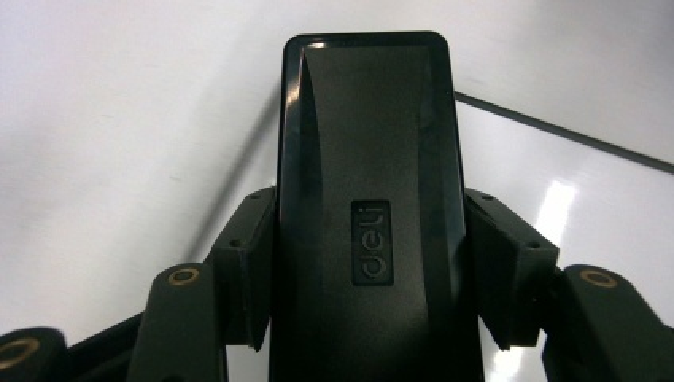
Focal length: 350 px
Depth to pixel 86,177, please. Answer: About 0.144 metres.
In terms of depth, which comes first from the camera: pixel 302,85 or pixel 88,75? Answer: Pixel 302,85.
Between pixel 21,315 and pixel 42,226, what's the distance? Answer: About 0.035 metres.
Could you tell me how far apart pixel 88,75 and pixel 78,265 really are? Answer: About 0.086 metres.
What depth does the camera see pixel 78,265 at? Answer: About 0.135 metres.
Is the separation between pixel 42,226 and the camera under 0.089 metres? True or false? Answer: False.
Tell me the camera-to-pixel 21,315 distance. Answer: About 0.133 metres.
